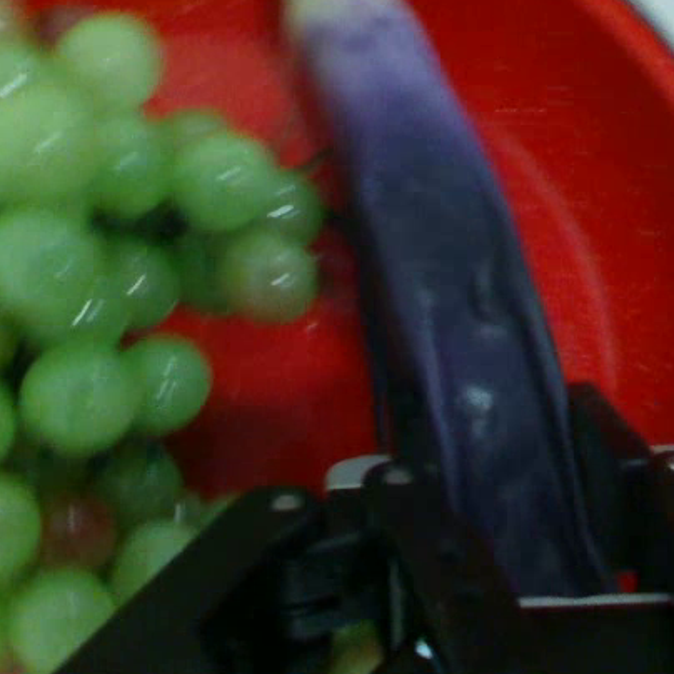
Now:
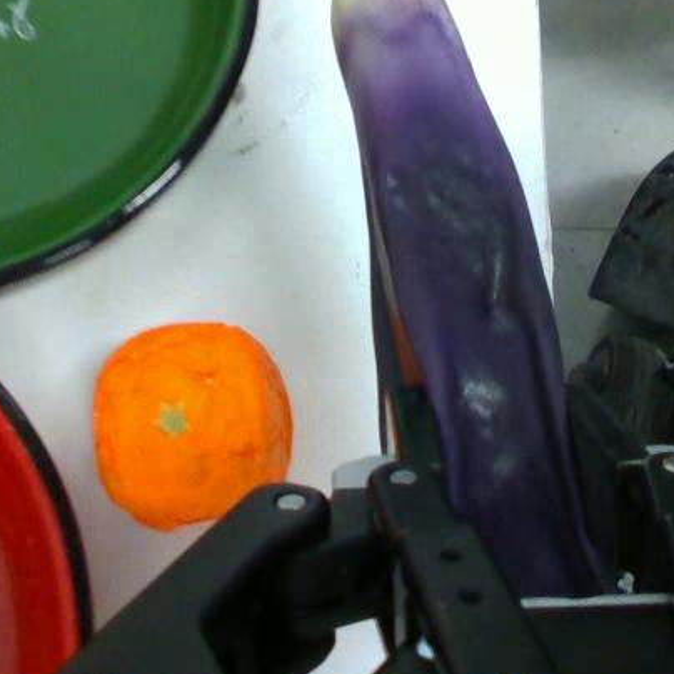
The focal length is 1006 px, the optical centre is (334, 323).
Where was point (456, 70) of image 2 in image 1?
moved
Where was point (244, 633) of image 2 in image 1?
on the gripper
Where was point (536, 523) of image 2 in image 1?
moved
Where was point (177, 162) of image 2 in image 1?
out of view
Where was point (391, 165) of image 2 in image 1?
moved
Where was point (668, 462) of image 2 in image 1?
on the gripper
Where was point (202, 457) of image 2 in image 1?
out of view
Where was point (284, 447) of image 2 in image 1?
out of view
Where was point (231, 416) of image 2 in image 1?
out of view
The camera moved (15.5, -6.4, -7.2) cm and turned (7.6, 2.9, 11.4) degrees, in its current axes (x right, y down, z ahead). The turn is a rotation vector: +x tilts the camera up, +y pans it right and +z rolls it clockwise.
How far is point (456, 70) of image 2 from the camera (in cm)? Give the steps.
Same point in image 1: it moved, so can't triangulate
Depth ≈ 19.6 cm
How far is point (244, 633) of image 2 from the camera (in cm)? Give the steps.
Same point in image 1: it moves with the camera, so can't triangulate
Depth ≈ 12.6 cm
